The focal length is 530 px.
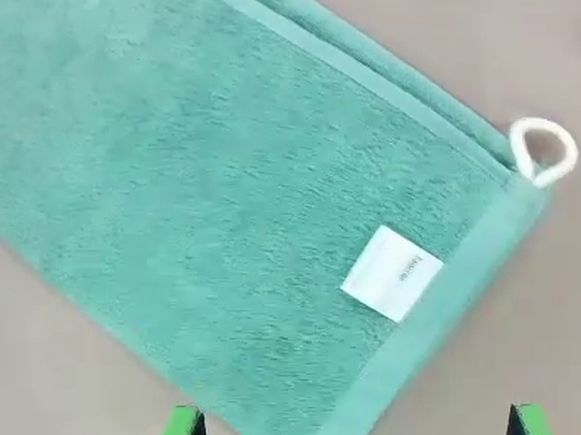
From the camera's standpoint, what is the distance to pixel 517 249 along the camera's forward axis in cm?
22.1

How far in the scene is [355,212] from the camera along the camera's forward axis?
0.231m

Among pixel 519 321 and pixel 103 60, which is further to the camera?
pixel 103 60

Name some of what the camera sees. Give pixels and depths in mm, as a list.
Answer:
- towel (205, 200): 243 mm

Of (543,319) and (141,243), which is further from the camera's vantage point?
(141,243)

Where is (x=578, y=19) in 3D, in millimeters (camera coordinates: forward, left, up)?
(211, -130, 96)

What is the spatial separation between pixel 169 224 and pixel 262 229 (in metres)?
0.045

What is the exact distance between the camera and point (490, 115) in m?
0.221

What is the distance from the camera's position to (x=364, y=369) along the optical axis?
0.234 meters

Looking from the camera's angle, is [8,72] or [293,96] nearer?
[293,96]

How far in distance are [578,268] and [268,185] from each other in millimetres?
146

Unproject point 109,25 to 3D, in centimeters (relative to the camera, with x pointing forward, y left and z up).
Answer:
(25.0, 9.2, 9.8)

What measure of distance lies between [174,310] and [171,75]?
0.366 ft

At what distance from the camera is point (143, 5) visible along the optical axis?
0.246 metres

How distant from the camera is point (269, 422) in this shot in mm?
244

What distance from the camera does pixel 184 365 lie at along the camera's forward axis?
9.82 inches

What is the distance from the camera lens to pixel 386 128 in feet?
0.745

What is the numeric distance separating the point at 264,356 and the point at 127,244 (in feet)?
0.280
